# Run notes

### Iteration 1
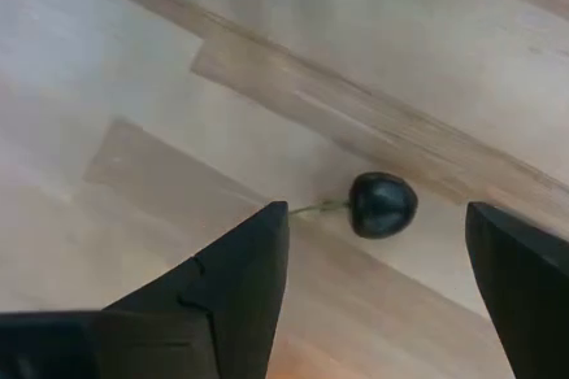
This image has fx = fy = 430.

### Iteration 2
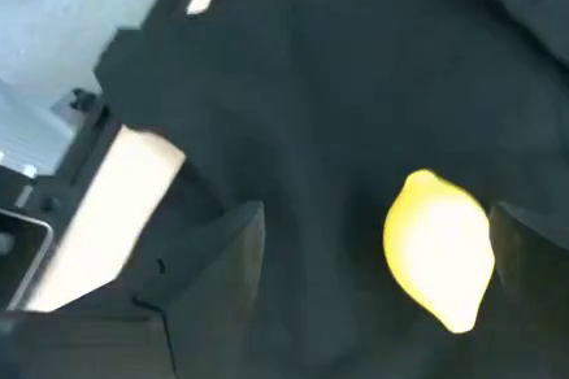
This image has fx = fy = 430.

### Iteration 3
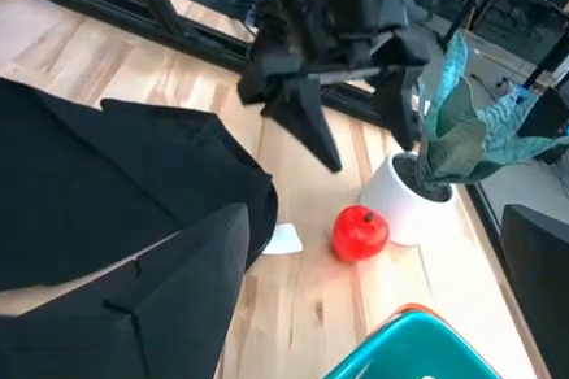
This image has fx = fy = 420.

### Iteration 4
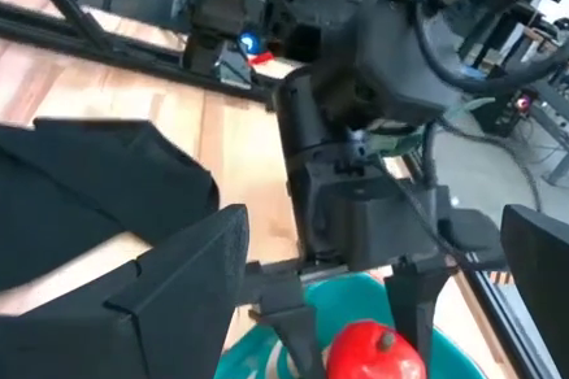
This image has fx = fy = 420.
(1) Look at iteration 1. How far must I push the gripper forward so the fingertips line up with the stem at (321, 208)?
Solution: 5.2 centimetres
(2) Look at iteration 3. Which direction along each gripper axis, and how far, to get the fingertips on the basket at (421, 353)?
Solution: 4.6 centimetres to the right, 20.2 centimetres down, 15.0 centimetres forward
